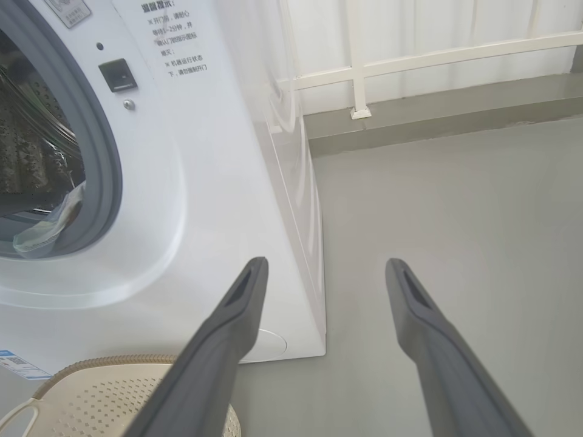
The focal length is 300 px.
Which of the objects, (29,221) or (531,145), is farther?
(531,145)

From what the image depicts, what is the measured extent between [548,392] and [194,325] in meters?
0.481

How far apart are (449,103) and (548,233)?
565 mm

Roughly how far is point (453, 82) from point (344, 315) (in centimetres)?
90.1

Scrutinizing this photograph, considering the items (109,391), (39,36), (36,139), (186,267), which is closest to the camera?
(39,36)

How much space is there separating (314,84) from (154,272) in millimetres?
741

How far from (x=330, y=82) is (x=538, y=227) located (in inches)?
26.18

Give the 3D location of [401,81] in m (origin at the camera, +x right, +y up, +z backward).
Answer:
(0.371, 0.466, -0.967)

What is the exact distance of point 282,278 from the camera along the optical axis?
0.334 metres

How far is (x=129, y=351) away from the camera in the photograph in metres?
0.458

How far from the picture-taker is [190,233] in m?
0.298

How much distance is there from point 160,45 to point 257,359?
429 millimetres

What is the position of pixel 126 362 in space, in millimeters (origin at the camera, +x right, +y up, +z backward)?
(-219, -192, -407)

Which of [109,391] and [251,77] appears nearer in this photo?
[251,77]

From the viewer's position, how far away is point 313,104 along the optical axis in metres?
0.999

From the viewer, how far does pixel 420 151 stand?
86.1 cm

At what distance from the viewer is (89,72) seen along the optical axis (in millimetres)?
224

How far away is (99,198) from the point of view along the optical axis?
0.969ft

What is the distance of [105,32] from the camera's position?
8.07 inches

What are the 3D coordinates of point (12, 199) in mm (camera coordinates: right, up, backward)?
(-363, 24, -400)

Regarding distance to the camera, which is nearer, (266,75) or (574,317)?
(266,75)

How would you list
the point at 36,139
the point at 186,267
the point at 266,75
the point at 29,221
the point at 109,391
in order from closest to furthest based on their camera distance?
1. the point at 266,75
2. the point at 186,267
3. the point at 29,221
4. the point at 109,391
5. the point at 36,139

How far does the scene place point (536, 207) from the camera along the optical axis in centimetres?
59.1
